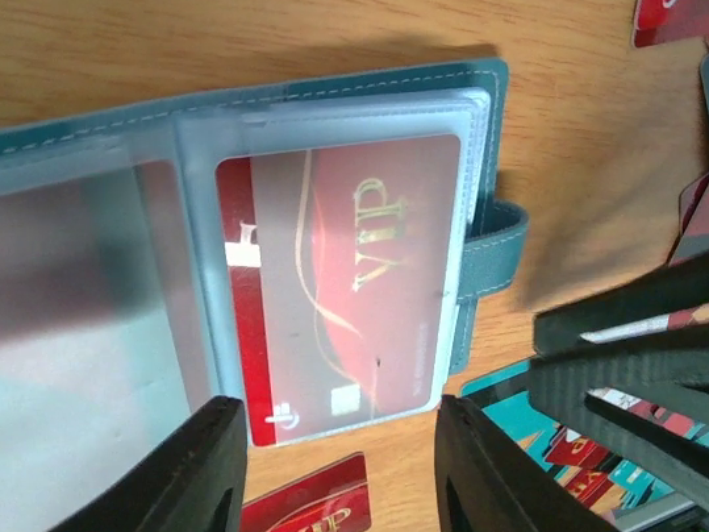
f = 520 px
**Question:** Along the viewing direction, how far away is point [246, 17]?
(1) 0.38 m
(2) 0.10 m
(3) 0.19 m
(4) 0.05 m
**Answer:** 2

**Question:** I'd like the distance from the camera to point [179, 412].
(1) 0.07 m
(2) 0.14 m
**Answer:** 2

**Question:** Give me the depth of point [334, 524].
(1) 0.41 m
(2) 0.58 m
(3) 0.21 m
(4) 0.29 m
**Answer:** 3

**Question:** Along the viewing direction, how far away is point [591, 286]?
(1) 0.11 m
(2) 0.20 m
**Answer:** 2

